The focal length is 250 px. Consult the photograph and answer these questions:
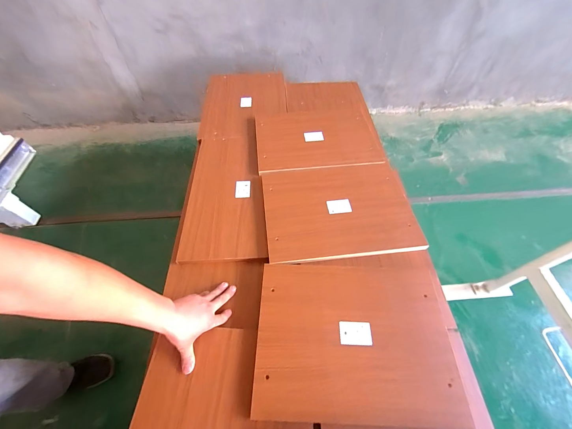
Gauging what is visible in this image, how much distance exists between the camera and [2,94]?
1.546 metres

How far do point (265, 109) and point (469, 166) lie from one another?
1404mm

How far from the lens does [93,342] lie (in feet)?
3.250

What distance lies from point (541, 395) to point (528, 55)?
2.040 m

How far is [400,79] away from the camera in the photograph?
1.678m

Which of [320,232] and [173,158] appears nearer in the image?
[320,232]

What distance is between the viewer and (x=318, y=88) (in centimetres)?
108.1

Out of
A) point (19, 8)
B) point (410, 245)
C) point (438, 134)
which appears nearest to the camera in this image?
point (410, 245)

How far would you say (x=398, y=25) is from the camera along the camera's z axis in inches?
57.14

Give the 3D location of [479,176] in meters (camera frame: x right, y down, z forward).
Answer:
(1.179, -0.230, 1.550)

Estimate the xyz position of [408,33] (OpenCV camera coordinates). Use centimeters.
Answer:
(71.7, -105.9, 148.9)

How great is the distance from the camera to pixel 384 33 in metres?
1.453

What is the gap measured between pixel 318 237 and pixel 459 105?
1.983 metres

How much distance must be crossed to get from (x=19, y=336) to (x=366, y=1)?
2141 mm

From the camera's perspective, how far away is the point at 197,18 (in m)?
1.298

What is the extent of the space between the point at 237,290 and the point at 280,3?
1423 millimetres

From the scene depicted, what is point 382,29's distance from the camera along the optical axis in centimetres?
144.0

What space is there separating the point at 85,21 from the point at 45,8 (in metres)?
0.167

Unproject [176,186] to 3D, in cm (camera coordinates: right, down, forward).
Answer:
(-61.6, -15.7, 143.7)

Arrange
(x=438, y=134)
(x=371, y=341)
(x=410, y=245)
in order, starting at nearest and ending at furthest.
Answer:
1. (x=371, y=341)
2. (x=410, y=245)
3. (x=438, y=134)

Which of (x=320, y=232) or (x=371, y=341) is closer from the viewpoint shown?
(x=371, y=341)

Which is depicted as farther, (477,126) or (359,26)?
(477,126)

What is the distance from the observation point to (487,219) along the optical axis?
1389mm
